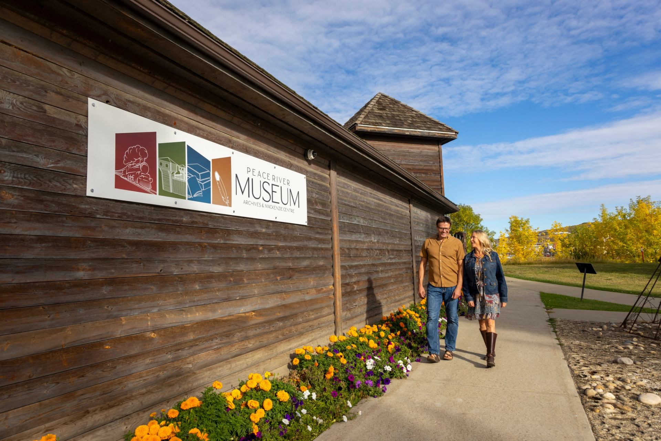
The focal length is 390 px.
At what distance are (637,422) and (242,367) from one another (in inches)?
144

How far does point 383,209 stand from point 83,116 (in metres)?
6.17

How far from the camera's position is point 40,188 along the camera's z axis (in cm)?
227

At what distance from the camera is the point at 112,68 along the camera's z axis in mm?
2740

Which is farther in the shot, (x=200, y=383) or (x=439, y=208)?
(x=439, y=208)

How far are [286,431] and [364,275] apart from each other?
3763 millimetres

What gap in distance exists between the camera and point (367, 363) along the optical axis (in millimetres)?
4543

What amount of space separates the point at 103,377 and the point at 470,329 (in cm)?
697

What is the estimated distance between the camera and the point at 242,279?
3773mm

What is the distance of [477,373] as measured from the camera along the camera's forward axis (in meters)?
4.93

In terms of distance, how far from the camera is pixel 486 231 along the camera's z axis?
5219 centimetres

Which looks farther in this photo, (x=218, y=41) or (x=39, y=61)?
(x=218, y=41)

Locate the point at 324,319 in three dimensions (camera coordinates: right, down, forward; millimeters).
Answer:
(-78, 1351, 5297)

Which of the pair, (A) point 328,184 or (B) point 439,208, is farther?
(B) point 439,208

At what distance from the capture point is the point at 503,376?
4.78 metres

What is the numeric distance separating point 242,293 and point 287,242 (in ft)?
3.25

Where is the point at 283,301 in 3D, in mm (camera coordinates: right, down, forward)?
(-532, 916, 4387)

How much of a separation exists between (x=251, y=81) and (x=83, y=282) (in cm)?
213

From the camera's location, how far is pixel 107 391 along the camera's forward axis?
250 centimetres

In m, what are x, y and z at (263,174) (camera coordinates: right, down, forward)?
(-0.73, -0.50, 4.20)

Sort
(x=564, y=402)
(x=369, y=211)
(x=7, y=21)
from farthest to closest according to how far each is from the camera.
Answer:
(x=369, y=211)
(x=564, y=402)
(x=7, y=21)

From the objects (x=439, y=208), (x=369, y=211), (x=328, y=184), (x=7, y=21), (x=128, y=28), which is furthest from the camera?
(x=439, y=208)

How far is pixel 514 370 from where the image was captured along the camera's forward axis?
5.01 metres
